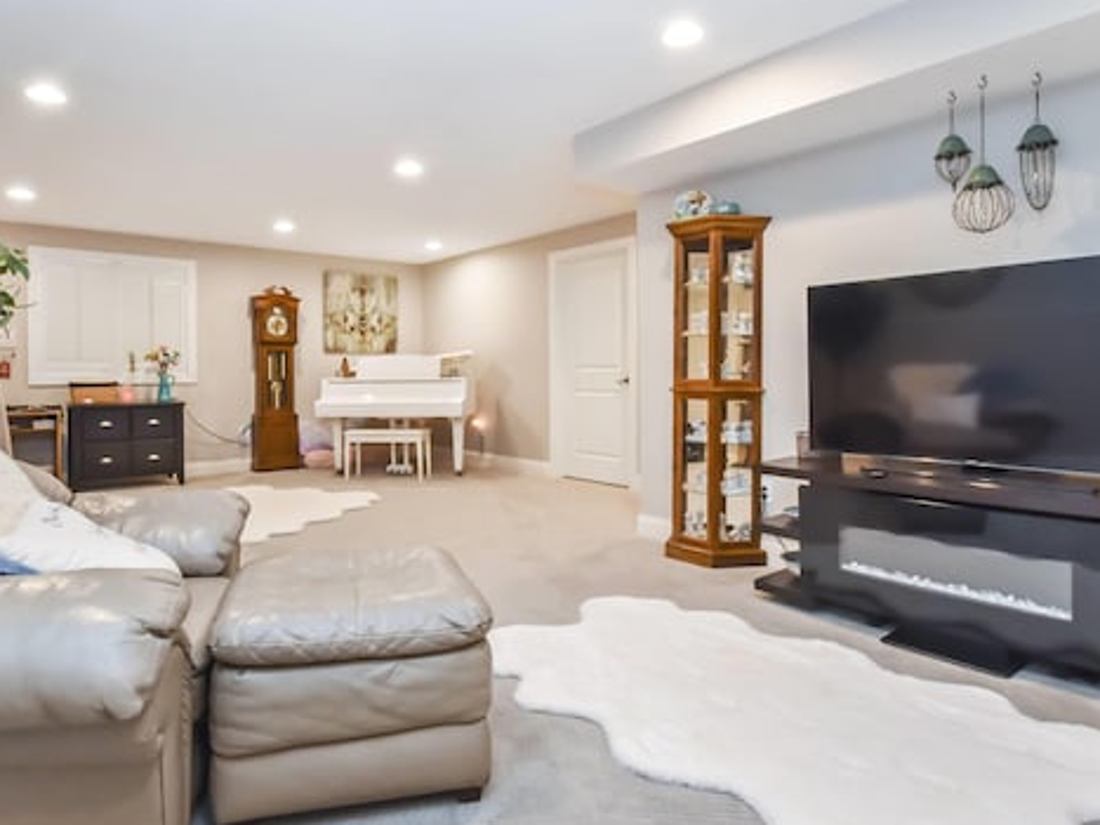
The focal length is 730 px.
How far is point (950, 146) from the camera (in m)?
2.811
